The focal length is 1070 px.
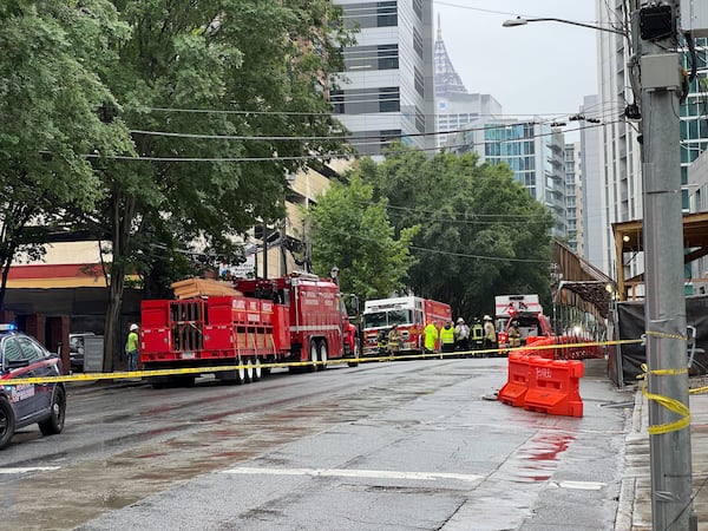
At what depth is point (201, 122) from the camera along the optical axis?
29234 mm

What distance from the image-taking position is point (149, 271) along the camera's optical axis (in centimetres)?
3609

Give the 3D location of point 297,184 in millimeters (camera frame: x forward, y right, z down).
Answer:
(71000, -3734, -5385)

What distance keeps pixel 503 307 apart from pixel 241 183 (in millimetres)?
25627

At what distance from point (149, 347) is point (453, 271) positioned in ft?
144

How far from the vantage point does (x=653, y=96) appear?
7160 mm

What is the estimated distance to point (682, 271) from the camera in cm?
706

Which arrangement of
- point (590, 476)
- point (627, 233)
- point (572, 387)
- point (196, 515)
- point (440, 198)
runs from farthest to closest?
point (440, 198) → point (627, 233) → point (572, 387) → point (590, 476) → point (196, 515)

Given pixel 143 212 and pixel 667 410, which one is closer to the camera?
pixel 667 410

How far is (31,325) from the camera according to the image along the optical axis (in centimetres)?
3550

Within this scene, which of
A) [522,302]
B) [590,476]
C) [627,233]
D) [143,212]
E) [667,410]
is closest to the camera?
[667,410]

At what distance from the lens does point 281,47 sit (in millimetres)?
31750

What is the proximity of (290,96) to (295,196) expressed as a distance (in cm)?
3671

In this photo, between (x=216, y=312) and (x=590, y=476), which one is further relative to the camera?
(x=216, y=312)

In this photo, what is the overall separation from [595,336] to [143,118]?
25.0 metres

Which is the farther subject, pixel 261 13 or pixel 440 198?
pixel 440 198

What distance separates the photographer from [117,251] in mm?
32500

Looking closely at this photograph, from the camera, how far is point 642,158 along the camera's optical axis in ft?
23.9

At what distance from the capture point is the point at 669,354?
7027mm

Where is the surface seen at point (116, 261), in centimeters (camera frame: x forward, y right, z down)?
(3195, -713, -12)

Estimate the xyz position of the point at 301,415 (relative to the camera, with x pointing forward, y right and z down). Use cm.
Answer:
(1719, -85, 243)

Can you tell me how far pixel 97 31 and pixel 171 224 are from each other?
16.0 m

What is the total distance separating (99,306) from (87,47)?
102ft
